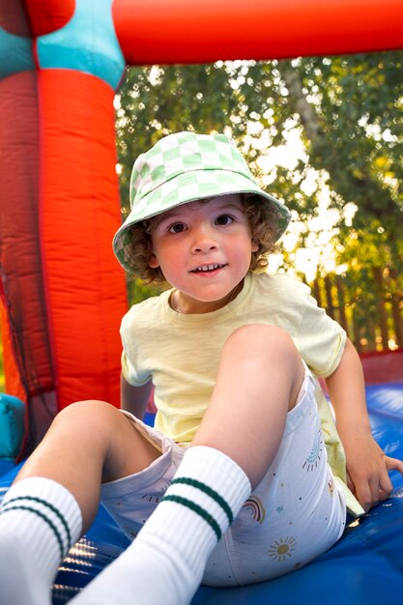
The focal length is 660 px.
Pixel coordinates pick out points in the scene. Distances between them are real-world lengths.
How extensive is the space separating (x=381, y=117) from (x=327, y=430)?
1.60 m

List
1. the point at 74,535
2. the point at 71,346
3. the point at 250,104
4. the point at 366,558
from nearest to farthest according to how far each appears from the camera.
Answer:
the point at 74,535 < the point at 366,558 < the point at 71,346 < the point at 250,104

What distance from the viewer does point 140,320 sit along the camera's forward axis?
42.6 inches

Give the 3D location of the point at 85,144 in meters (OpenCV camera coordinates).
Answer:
(-0.33, -0.45, 1.85)

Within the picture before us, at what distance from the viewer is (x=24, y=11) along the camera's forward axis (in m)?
1.75

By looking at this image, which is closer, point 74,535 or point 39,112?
point 74,535

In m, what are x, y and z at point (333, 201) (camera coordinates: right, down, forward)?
(0.50, -0.38, 2.46)

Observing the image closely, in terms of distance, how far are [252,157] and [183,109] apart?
33cm

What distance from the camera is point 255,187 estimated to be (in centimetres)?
95

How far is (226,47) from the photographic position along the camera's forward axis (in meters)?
2.00

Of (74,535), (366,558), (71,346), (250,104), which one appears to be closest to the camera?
(74,535)

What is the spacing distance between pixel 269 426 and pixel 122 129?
1.99 meters

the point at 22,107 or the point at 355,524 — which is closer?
the point at 355,524

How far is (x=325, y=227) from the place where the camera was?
2496 mm

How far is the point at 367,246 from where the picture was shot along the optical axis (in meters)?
2.52

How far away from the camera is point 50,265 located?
5.91 feet

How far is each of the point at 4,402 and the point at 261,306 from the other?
0.96 meters

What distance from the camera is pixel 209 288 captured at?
36.2 inches

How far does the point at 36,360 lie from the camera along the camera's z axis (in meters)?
1.79

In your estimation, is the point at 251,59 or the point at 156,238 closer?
the point at 156,238

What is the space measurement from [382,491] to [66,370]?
3.25 feet

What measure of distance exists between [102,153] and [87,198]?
159 mm

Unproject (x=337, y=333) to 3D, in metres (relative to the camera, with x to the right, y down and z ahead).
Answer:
(0.22, 0.05, 1.07)
